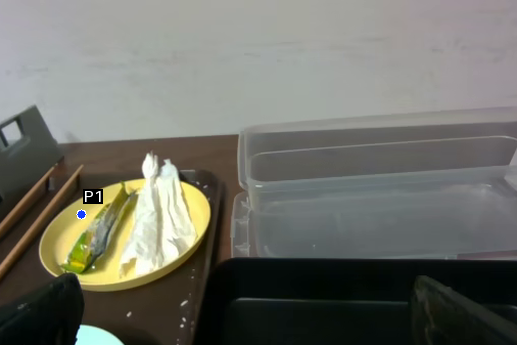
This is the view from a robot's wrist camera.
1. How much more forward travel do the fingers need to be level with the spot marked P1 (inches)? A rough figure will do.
I'd say 11 in.
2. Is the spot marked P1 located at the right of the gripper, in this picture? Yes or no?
no
